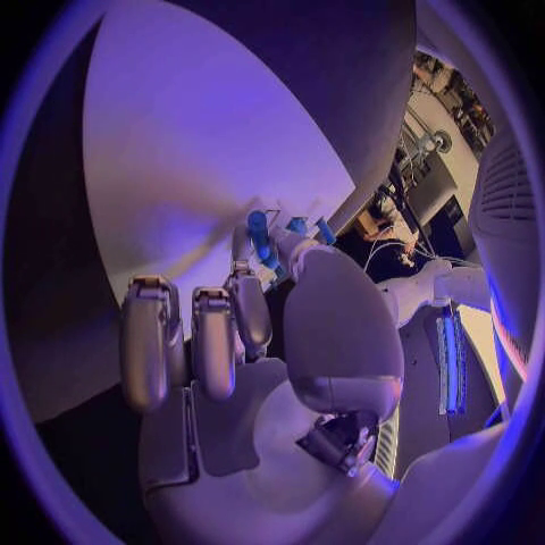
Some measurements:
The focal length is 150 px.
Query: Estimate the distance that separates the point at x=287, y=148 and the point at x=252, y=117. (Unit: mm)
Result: Around 38 millimetres
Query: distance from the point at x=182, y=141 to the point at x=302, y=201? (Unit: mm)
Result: Around 143 millimetres
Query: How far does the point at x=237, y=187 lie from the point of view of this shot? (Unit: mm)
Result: Around 97 millimetres
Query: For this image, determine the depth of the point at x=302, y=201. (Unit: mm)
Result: Around 171 millimetres
